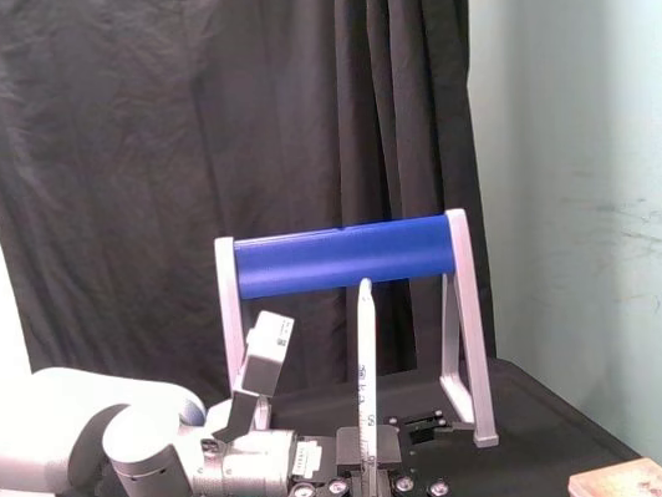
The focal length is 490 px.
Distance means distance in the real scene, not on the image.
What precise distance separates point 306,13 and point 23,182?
0.901 meters

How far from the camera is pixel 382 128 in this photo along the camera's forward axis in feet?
3.293

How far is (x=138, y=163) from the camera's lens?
1.289 meters

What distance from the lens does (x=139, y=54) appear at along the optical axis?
124.2 cm

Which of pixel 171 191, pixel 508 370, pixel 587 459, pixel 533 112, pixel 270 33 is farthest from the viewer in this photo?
pixel 171 191

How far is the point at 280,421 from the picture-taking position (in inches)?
27.17

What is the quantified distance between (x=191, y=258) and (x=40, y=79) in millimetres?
617

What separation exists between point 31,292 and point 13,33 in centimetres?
69.4

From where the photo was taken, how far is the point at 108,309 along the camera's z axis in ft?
4.497

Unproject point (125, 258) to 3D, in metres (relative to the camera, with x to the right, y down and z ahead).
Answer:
(-0.561, 0.028, 1.339)

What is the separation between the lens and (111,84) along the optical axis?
4.157 ft

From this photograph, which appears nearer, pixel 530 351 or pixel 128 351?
pixel 530 351

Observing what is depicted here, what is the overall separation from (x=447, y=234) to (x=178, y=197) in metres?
0.891

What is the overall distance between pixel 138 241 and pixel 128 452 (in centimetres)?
104.0

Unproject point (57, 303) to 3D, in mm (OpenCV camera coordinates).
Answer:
(-779, 157, 1394)

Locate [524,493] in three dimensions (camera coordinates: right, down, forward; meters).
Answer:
(0.197, 0.250, 0.485)

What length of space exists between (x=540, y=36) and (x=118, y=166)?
41.63 inches

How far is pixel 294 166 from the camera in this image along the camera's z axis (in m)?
1.219

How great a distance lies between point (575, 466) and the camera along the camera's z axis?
20.25 inches

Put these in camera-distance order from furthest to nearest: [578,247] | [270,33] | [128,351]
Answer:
[128,351] → [270,33] → [578,247]

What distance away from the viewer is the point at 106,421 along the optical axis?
0.415 meters

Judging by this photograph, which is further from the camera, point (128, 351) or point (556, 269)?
point (128, 351)

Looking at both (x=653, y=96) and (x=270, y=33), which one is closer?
(x=653, y=96)
